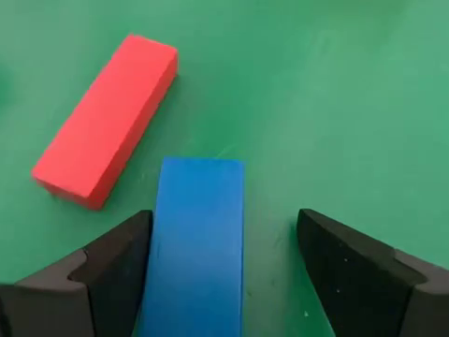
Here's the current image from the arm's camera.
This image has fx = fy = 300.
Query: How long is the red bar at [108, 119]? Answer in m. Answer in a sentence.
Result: The longest visible dimension of the red bar at [108, 119] is 0.070 meters.
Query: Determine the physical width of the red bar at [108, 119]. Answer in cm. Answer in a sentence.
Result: The width across the red bar at [108, 119] works out to 2.5 centimeters.
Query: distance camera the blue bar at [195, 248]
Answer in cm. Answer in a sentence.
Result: In this image, the depth of the blue bar at [195, 248] is roughly 8.8 centimeters.
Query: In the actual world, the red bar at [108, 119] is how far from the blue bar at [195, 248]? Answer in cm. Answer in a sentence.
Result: The distance separating the red bar at [108, 119] and the blue bar at [195, 248] is roughly 5.4 centimeters.
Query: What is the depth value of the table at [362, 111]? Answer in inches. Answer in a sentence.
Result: From the viewpoint of this photo, the table at [362, 111] is 4.9 inches away.
